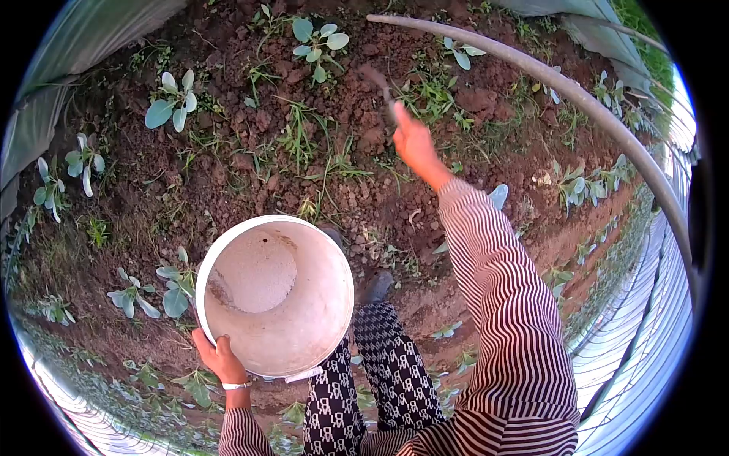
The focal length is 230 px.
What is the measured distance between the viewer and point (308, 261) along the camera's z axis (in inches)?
22.69

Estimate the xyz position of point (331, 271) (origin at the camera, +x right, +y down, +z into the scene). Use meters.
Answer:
(-0.044, 0.120, 0.507)

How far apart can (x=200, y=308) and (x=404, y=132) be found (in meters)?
0.477

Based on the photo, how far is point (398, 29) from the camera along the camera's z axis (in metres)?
0.476

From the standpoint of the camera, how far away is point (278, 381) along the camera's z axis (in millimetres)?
1122

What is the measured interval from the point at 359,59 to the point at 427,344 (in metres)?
1.477

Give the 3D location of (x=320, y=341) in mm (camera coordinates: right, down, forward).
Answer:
(-66, 269, 450)

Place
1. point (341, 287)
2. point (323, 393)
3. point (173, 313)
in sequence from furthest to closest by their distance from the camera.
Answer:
point (173, 313), point (341, 287), point (323, 393)

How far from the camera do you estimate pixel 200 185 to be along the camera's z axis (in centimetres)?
61.2

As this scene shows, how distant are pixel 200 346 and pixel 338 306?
30.0 centimetres

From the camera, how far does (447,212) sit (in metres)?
0.373

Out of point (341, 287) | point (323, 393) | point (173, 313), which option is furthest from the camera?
point (173, 313)

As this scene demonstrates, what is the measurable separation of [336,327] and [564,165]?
128.0 cm

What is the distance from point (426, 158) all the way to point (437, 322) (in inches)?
36.71

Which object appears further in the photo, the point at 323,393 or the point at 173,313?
the point at 173,313

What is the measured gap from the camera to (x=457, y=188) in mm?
363

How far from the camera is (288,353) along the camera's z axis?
1.414ft

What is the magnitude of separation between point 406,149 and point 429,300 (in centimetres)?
80.8

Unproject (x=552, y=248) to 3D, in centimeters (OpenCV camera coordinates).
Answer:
(124.3, 19.1, 103.0)

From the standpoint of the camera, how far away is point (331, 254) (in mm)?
476

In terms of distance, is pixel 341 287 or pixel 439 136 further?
pixel 439 136

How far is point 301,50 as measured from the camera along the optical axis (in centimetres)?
40.5
